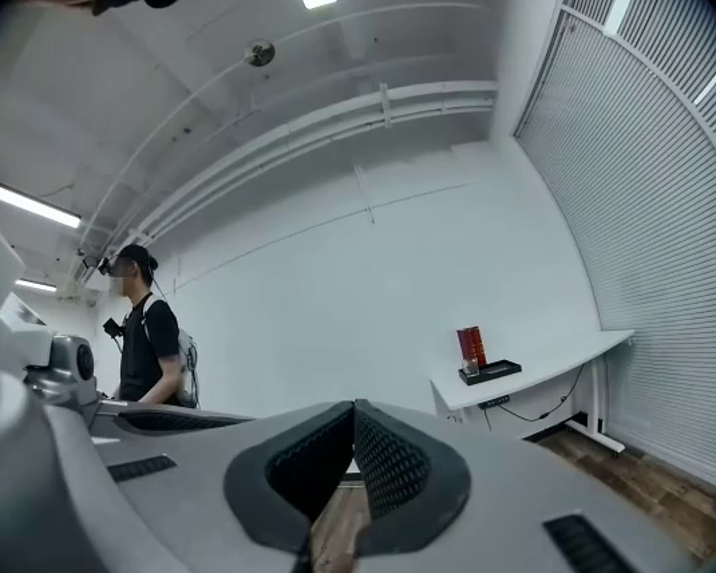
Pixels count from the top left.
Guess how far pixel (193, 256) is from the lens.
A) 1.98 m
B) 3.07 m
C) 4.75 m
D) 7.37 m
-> A
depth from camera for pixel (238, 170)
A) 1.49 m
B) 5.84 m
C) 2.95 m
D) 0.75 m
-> A
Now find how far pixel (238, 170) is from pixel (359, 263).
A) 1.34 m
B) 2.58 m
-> A
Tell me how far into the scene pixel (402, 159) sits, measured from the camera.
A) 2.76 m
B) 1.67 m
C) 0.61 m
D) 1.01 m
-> B
